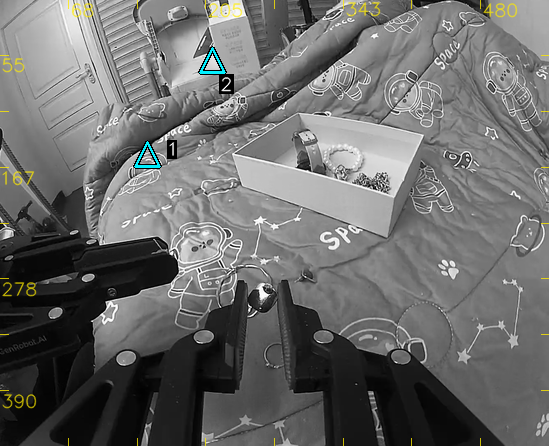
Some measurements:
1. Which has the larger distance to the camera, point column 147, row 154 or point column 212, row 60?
point column 212, row 60
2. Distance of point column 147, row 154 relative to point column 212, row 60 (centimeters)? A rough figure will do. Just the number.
113
